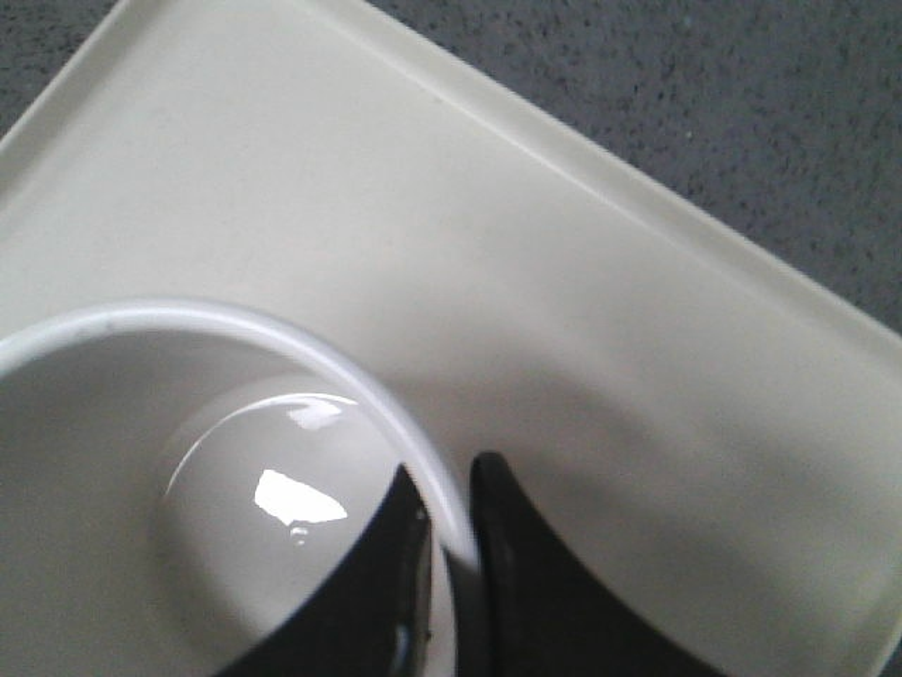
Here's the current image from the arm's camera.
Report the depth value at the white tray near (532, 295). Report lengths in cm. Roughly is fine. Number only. 22
